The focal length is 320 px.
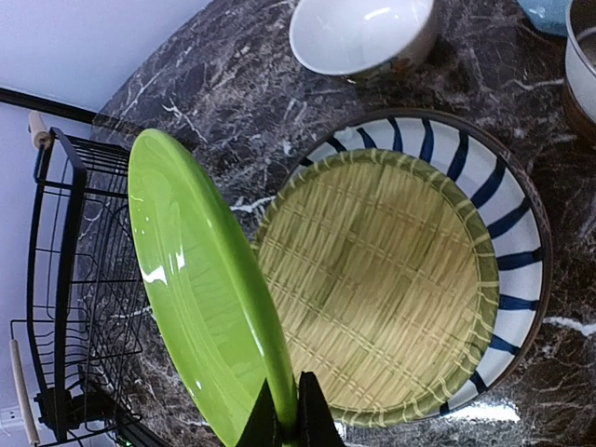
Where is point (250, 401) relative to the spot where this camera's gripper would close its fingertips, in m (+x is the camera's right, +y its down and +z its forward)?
(-0.019, 0.032, 0.041)

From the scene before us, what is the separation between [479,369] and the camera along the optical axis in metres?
0.15

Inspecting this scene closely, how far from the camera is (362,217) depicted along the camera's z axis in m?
0.20

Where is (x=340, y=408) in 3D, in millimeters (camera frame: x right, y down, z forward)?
(33, 120, 182)

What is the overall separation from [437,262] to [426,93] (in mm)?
129

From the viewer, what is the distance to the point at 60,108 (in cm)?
71.7

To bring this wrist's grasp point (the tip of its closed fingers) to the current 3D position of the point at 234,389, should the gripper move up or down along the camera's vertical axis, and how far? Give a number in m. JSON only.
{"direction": "down", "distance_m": 0.031}

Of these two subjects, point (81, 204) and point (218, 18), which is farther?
point (218, 18)

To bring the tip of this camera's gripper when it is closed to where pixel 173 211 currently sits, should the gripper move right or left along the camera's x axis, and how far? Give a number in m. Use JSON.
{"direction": "left", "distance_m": 0.055}

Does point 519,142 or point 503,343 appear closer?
point 503,343

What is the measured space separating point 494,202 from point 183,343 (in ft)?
0.65

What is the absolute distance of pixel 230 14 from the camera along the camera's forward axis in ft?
1.27

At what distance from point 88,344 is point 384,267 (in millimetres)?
747

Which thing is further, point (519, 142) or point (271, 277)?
point (271, 277)

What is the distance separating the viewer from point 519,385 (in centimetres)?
14.8

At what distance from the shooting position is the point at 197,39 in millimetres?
432

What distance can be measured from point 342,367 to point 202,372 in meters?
0.09

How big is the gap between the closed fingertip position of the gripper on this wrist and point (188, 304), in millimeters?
87

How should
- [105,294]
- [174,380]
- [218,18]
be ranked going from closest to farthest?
[174,380] → [218,18] → [105,294]

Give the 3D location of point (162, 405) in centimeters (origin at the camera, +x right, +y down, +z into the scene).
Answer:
(-18.5, 26.5, 38.9)

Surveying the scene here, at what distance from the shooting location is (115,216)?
0.54m

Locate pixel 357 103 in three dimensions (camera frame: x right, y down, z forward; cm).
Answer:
(5.6, -9.9, 24.7)

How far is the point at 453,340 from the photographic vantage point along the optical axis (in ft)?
0.49

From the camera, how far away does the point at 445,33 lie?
0.659 ft

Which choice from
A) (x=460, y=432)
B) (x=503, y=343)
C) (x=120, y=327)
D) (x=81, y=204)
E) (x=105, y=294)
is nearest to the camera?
(x=503, y=343)

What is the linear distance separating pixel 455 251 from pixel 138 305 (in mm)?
452

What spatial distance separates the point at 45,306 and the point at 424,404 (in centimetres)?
87.3
